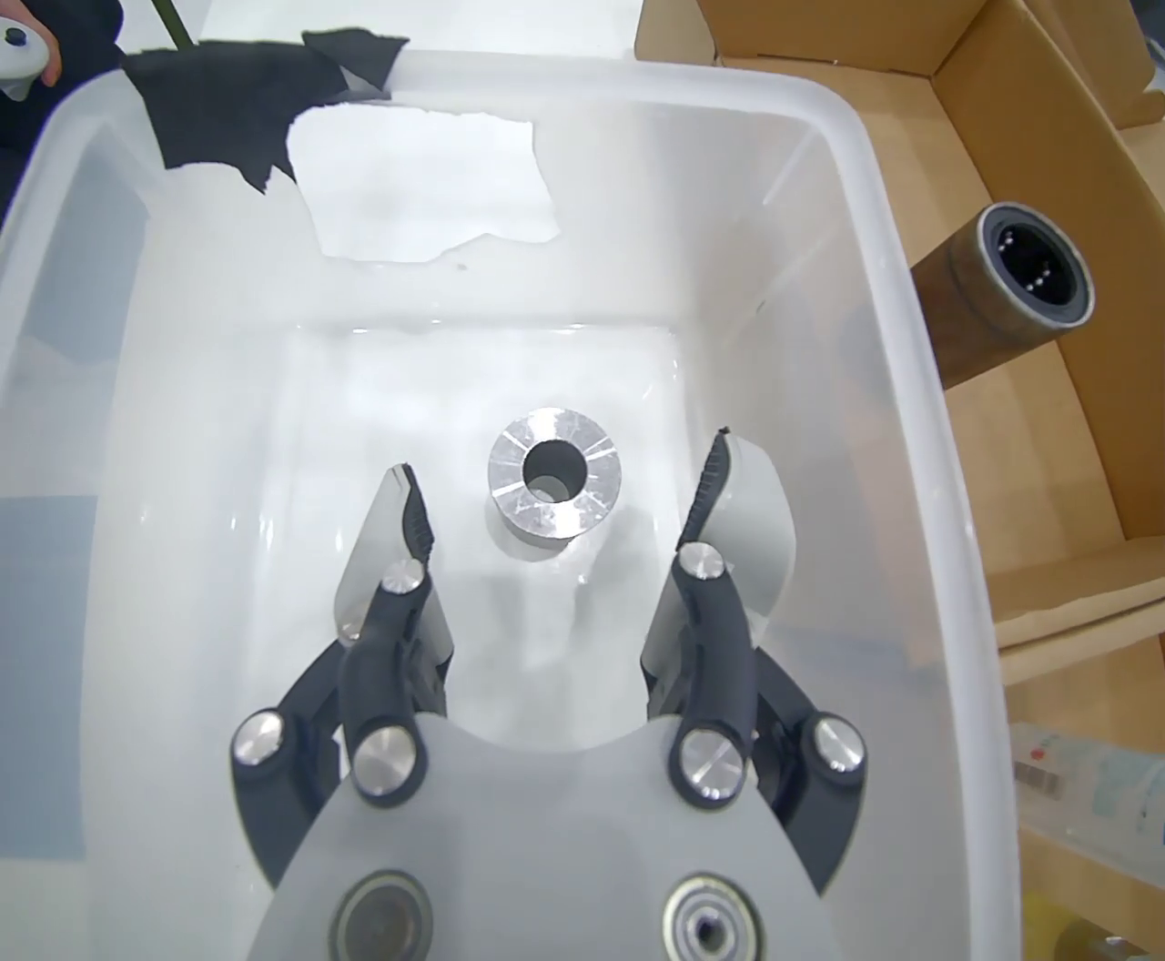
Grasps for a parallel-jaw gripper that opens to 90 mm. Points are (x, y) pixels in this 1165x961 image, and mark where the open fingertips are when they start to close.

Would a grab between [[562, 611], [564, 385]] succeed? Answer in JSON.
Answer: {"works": true}

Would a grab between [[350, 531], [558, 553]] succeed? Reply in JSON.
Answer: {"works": false, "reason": "finger_hits_object"}

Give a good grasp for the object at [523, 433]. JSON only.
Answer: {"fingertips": [[464, 466], [631, 513]]}

